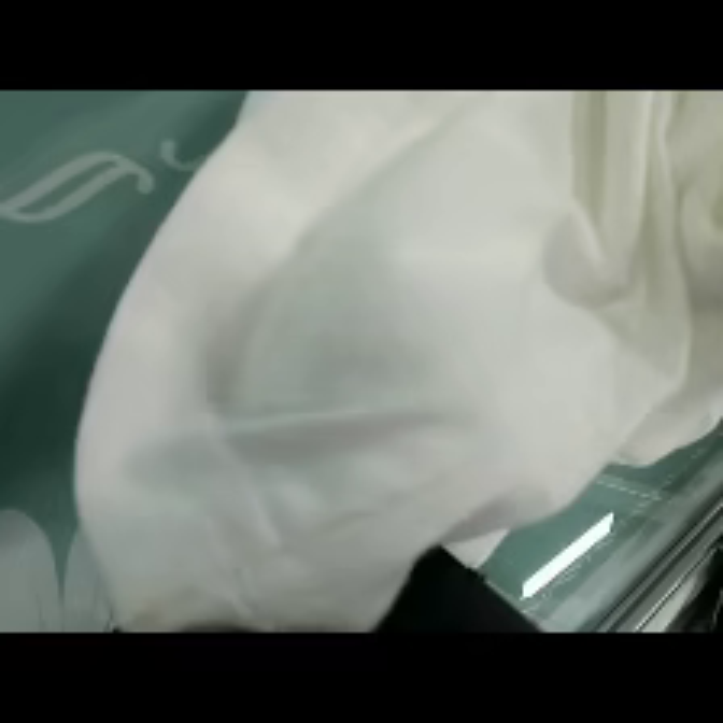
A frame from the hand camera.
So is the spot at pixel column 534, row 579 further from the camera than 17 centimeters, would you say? yes
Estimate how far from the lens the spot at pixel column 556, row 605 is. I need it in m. 0.381
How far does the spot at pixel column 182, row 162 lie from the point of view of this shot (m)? 0.143
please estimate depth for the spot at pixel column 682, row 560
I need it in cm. 52.2
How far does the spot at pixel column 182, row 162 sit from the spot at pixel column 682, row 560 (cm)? 48.9
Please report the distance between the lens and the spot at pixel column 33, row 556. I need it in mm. 152
